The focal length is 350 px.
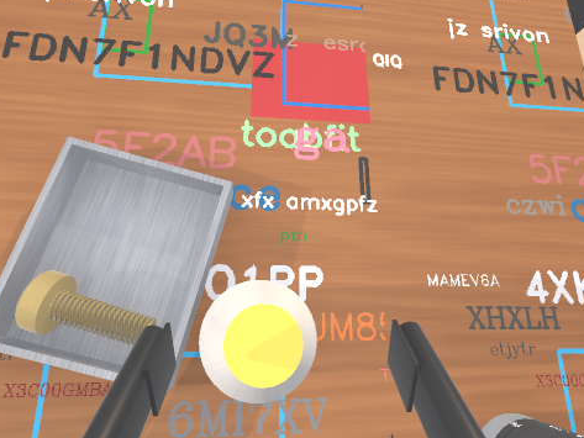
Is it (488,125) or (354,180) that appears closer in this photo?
(354,180)

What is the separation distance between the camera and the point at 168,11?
1.035 ft

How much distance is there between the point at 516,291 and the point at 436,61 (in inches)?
8.65

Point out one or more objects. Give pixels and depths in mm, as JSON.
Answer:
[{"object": "bottle", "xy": [257, 341], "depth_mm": 132}, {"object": "tray", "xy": [111, 253], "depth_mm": 250}, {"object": "bolt", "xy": [74, 310], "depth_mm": 211}]

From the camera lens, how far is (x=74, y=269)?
24.3 centimetres

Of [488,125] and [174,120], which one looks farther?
[488,125]

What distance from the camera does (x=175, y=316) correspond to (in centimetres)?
24.4

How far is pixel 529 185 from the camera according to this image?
0.32 m

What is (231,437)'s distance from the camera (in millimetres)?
232

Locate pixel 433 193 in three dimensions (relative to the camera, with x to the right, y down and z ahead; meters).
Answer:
(0.120, -0.022, 0.302)

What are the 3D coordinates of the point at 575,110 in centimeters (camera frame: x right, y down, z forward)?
(27.2, -10.4, 34.7)

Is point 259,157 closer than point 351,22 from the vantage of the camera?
Yes

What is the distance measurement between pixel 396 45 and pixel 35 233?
340mm

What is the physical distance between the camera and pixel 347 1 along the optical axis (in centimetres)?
34.6

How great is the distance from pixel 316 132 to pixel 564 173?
22.9 cm

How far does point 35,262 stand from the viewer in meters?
0.24

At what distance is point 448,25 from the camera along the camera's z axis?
355 mm

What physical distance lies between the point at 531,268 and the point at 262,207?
22.6 cm
